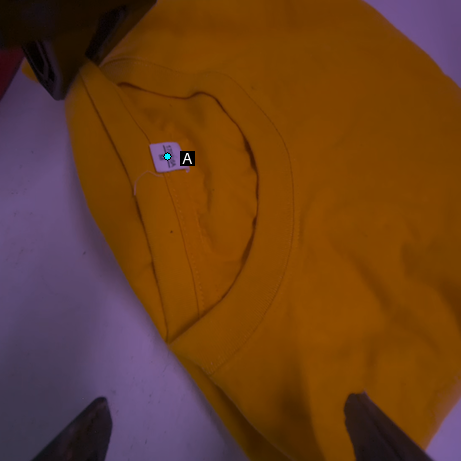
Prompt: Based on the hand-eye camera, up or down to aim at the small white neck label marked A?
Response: Up

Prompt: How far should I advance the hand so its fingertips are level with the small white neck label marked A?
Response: 8.5 centimeters

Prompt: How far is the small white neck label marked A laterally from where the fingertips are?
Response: Left 3.3 centimeters

